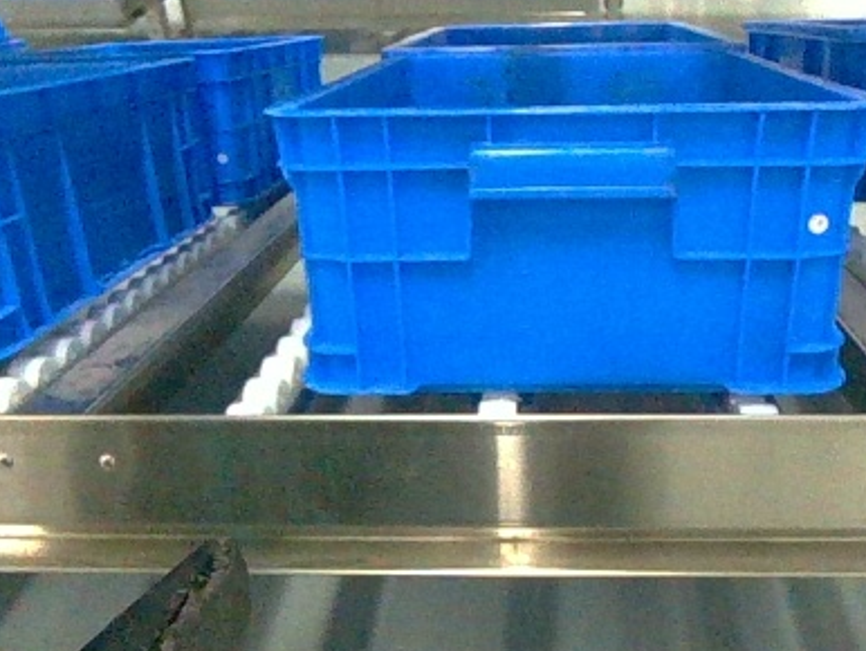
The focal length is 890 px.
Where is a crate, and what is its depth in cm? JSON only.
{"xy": [586, 214], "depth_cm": 46.1}
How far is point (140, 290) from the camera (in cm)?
75.8
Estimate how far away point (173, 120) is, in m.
0.830
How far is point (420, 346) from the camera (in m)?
0.509
